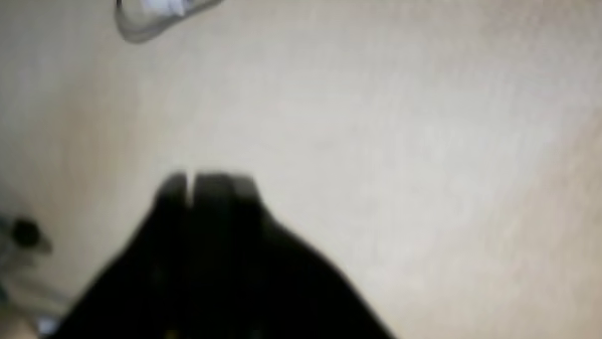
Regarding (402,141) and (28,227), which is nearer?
(402,141)

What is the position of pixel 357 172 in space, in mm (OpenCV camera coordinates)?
(84, 8, 899)

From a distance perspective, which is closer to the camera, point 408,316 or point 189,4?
point 189,4

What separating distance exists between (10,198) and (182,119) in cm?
54.0

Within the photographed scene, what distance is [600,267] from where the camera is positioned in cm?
91.1

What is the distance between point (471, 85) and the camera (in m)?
0.767

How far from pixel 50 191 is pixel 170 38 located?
0.506m

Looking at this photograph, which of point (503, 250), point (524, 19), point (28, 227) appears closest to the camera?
point (524, 19)

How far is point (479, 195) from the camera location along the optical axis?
87.1 cm

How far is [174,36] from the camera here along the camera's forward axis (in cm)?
81.2

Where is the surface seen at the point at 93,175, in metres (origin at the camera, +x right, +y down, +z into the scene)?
(-0.409, 0.010, 1.049)

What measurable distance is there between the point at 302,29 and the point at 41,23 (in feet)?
1.368

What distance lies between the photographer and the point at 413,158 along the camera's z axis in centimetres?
85.9

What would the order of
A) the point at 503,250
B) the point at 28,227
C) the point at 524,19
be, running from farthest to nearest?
the point at 28,227
the point at 503,250
the point at 524,19

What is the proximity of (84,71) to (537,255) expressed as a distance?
78.6 cm

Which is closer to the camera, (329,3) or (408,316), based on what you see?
(329,3)

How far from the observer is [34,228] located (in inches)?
47.81

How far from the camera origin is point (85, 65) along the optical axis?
0.884 m

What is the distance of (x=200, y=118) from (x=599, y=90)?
544 millimetres

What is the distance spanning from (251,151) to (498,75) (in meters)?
0.376

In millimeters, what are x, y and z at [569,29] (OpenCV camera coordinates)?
(299, -154, 702)

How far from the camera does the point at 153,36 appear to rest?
32.32 inches

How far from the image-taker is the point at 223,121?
2.929ft
